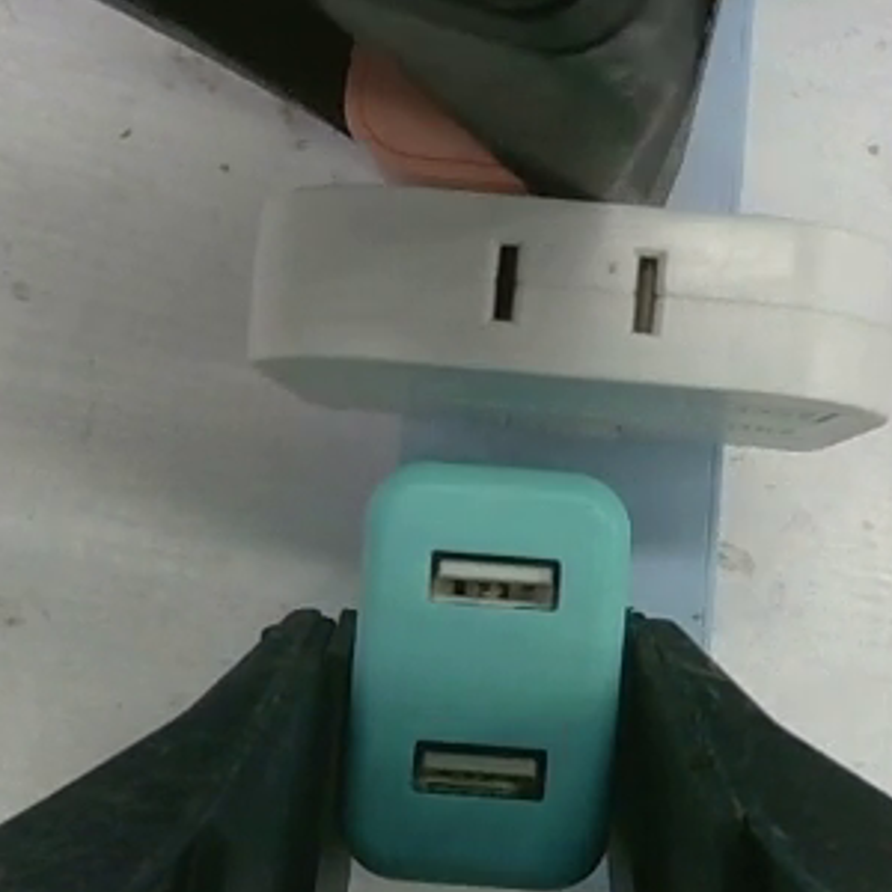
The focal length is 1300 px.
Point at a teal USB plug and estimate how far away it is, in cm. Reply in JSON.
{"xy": [492, 616], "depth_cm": 12.7}
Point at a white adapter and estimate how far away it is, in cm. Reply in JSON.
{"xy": [596, 319], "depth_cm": 12.0}
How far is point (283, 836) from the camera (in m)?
0.11
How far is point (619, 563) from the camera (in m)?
0.13
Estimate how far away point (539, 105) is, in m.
0.09
